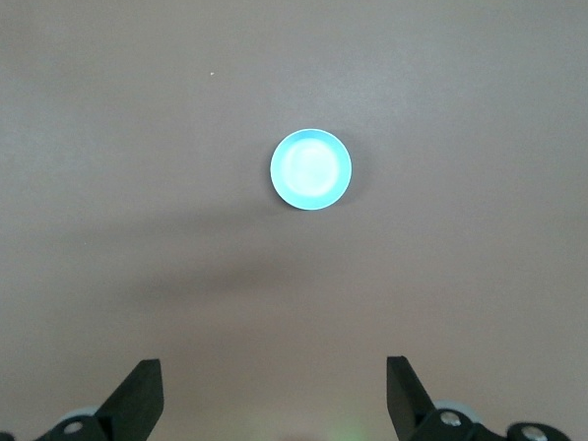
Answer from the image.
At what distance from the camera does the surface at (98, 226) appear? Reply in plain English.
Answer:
About 24.8 in from the camera.
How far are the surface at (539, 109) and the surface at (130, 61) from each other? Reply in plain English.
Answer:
That's roughly 25.0 in.
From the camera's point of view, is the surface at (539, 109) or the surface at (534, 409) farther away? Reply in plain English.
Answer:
It's the surface at (534, 409).
